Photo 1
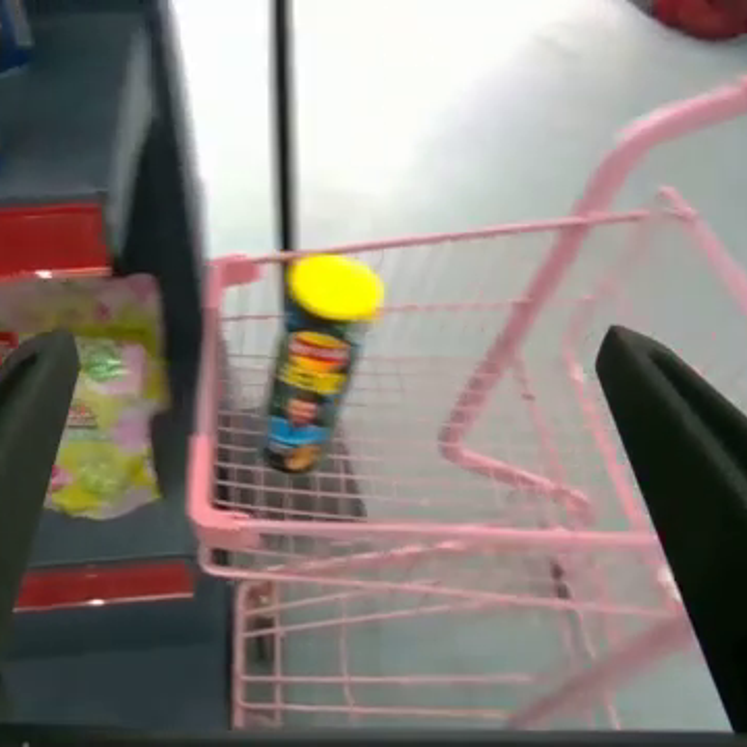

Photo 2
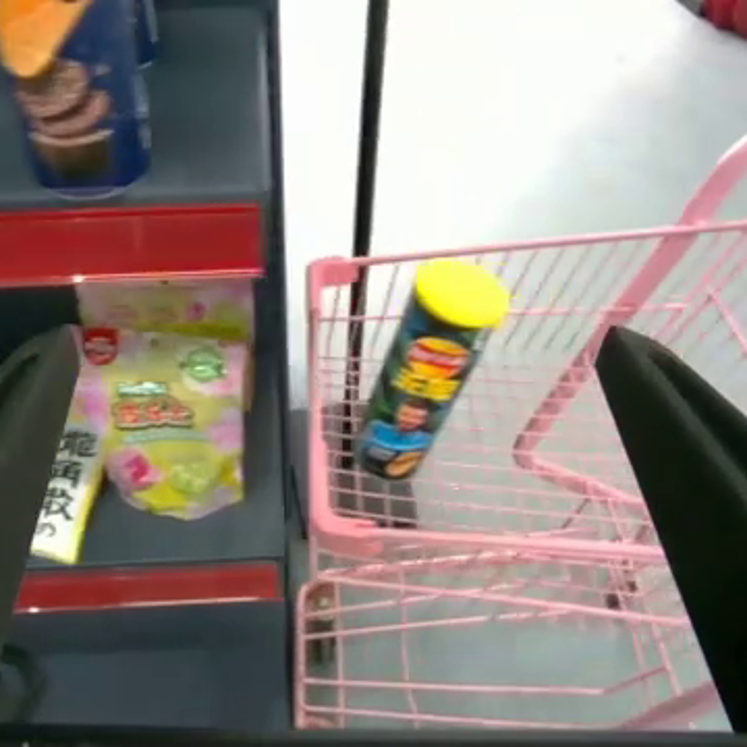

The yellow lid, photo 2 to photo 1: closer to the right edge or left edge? left edge
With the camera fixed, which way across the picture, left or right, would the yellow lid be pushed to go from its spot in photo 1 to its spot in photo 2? right
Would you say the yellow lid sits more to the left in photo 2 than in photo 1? no
